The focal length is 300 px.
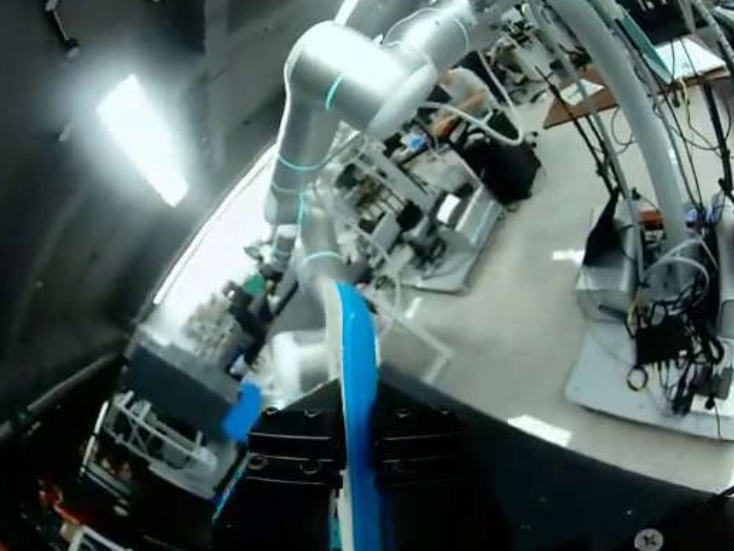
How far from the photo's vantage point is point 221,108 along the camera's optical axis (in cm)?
327.1

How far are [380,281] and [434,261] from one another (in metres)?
0.859

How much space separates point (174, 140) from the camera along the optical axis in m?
2.846

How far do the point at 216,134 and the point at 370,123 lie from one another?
14.620ft

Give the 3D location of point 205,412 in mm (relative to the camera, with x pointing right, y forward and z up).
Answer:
(-995, 1529, -848)

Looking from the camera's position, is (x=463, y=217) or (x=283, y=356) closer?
(x=283, y=356)

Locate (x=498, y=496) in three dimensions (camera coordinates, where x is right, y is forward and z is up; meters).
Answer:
(0.182, 0.299, -0.300)

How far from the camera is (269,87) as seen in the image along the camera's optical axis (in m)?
3.871

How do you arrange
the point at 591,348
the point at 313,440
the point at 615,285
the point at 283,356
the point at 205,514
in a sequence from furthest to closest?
the point at 205,514
the point at 591,348
the point at 615,285
the point at 283,356
the point at 313,440

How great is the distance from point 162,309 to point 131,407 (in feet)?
7.562

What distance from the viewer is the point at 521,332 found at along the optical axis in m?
1.320

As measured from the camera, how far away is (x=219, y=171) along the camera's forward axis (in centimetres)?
461.4

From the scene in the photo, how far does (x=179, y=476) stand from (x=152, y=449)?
0.506 m

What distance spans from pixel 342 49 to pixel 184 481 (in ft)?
14.854

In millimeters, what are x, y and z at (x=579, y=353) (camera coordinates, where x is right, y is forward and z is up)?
(815, 911, -296)

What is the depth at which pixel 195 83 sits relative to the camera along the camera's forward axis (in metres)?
2.370

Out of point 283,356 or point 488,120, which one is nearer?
point 283,356

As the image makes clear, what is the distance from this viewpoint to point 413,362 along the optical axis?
1818mm

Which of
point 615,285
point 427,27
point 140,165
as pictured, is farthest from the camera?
point 140,165

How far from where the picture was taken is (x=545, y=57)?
2586 mm

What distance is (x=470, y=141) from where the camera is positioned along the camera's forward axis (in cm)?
187.2

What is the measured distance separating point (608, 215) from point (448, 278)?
4.286 feet

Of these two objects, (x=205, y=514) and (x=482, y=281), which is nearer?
(x=482, y=281)
